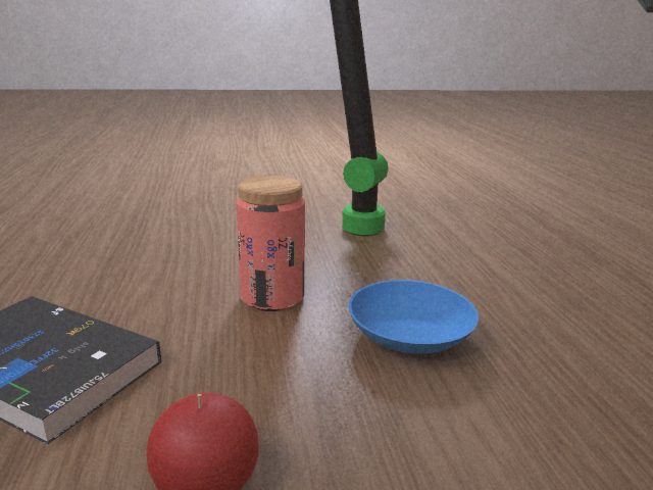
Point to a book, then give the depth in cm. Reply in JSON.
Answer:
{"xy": [63, 365], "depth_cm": 47.0}

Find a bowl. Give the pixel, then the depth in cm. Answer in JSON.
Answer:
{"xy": [412, 315], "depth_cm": 60.4}

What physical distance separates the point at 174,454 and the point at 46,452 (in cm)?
14.3

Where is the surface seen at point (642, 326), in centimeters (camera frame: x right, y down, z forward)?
(35.4, 9.1, 60.3)

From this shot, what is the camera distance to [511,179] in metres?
1.166

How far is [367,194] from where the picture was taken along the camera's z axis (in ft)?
2.695

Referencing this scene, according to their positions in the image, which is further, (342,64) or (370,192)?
(370,192)

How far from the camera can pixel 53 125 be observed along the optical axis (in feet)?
5.317

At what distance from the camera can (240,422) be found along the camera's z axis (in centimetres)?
35.8

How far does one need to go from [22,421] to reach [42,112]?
5.489 feet

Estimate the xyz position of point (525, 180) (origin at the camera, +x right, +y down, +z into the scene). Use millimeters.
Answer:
(431, -140, 1160)

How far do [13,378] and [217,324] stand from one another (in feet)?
0.653

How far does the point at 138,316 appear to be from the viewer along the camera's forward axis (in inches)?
23.51

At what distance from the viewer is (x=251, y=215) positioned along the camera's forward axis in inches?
22.37

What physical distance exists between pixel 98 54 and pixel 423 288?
7.423 feet

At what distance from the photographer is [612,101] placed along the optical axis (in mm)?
2424

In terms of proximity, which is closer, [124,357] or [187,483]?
[187,483]

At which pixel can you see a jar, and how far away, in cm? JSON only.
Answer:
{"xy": [271, 242], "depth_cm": 57.6}

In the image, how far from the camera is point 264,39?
2463mm

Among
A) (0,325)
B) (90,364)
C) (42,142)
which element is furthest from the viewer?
(42,142)
